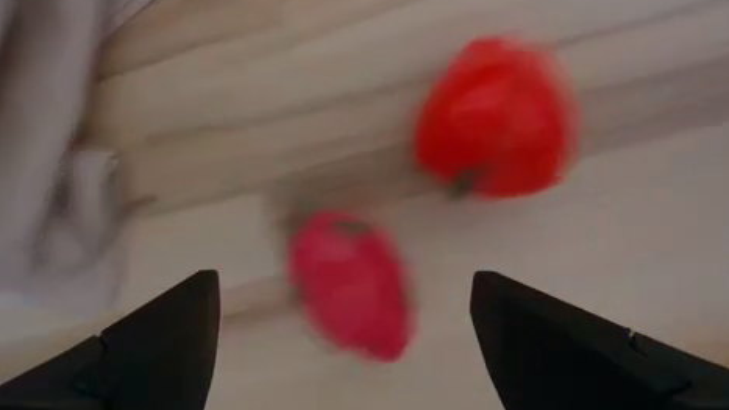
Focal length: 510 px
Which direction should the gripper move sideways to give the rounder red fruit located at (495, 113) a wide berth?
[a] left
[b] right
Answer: [a]
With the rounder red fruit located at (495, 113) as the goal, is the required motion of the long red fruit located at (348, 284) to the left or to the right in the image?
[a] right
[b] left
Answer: [a]
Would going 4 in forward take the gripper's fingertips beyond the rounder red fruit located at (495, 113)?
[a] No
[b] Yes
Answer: [b]
